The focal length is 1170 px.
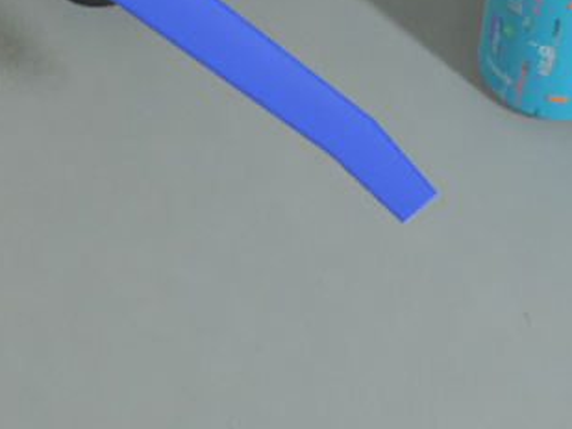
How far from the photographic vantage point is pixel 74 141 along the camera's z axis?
1.639 ft

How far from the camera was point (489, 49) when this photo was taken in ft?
1.60

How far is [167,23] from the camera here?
0.747 feet

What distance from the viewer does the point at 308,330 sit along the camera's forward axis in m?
0.45

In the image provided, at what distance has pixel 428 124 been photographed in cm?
49.9
